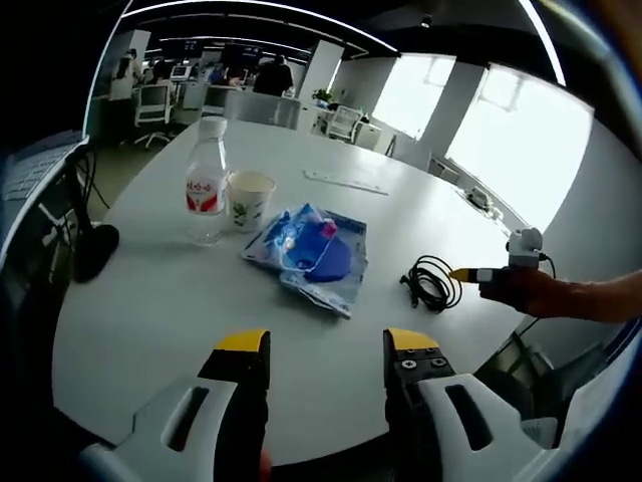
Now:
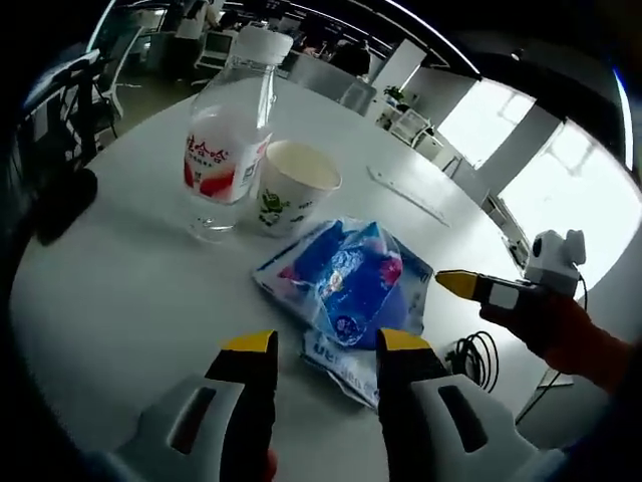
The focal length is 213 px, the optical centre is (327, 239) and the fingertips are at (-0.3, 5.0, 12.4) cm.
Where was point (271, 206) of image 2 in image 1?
[239, 211]
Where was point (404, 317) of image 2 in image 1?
[350, 259]
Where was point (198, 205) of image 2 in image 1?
[199, 220]
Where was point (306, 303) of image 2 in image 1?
[274, 255]
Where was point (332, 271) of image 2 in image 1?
[286, 238]
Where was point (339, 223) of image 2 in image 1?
[287, 213]
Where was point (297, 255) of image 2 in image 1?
[264, 238]
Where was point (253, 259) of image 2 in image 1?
[237, 247]
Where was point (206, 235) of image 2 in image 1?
[205, 241]
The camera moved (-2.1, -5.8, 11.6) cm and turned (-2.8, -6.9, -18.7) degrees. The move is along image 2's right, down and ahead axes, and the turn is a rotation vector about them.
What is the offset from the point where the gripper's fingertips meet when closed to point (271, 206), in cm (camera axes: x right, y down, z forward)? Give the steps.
Match in image 1: (239, 211)
Lens distortion: too large to triangulate
Depth by eye ≈ 18.4 cm
Right of the camera ≈ -5.0 cm
Down from the camera ≈ -3.0 cm
Offset = (right, down, depth) - fingertips = (-5.0, -3.0, 18.4) - (-0.3, 5.0, 12.4) = (-4.7, -8.0, 6.0) cm
If I closed now, would that point be between the fingertips? no
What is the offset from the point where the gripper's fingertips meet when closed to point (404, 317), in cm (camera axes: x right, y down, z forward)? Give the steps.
Match in image 1: (350, 259)
Lens distortion: too large to triangulate
Depth by eye ≈ 22.4 cm
Right of the camera ≈ 9.1 cm
Down from the camera ≈ 9.1 cm
Offset = (right, down, depth) - fingertips = (9.1, 9.1, 22.4) - (-0.3, 5.0, 12.4) = (9.4, 4.1, 10.0) cm
If I closed now, would that point be between the fingertips? no
